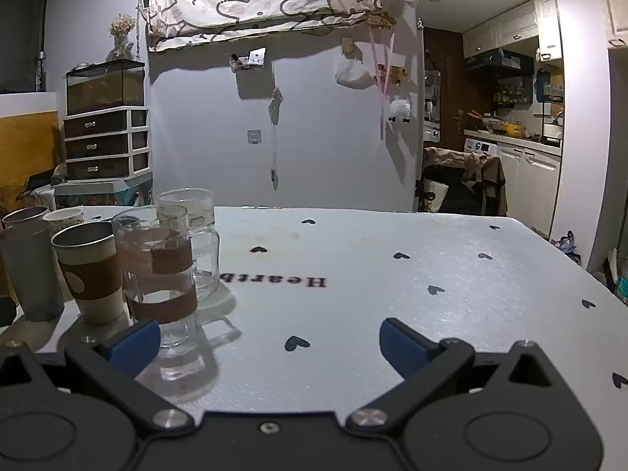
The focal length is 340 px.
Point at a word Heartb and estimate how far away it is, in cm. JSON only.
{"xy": [228, 277], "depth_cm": 47.3}
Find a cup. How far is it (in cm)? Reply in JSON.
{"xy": [83, 248], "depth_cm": 31.1}
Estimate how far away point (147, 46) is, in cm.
124.7
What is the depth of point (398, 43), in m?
1.117
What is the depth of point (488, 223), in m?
0.672
